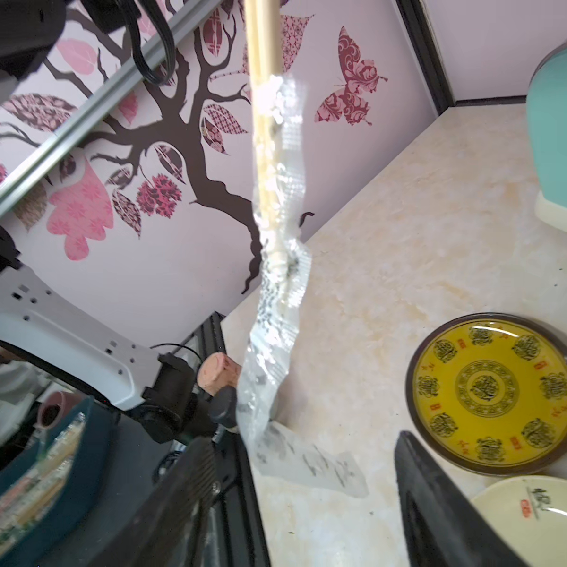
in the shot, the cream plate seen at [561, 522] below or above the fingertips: below
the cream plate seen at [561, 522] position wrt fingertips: 18.3 centimeters right, then 16.2 centimeters down, then 6.7 centimeters forward
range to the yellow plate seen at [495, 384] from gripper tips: 28.8 centimeters
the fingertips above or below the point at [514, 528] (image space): above
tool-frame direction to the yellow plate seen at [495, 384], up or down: down
